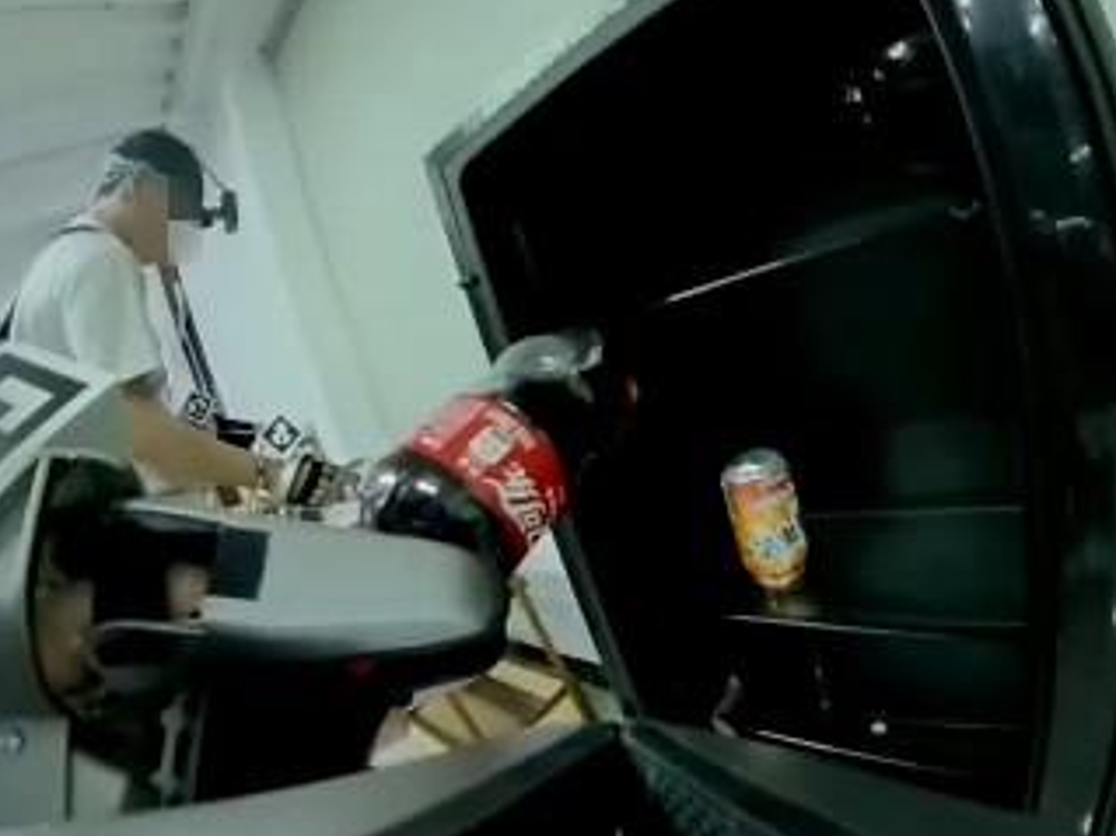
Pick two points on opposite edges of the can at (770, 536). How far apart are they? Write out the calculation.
Physical span ≈ 12.6 cm
Edges: (750, 454), (783, 586)
Span in the image = sqrt((783 - 750)^2 + (586 - 454)^2) = 136 px
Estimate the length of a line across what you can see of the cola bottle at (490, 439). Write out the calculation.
Physical span ≈ 5.2 cm
Edges: (455, 398), (554, 515)
Span in the image = sqrt((554 - 455)^2 + (515 - 398)^2) = 153 px
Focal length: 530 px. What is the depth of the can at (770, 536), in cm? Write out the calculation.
Depth = focal length * physical span / span in the image = 530 * 12.6 / 136 = 49.1 cm
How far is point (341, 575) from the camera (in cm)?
11.9
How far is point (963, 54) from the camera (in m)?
0.133
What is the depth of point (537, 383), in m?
0.191
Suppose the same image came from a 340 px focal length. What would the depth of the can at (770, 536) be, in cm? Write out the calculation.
Depth = focal length * physical span / span in the image = 340 * 12.6 / 136 = 31.5 cm
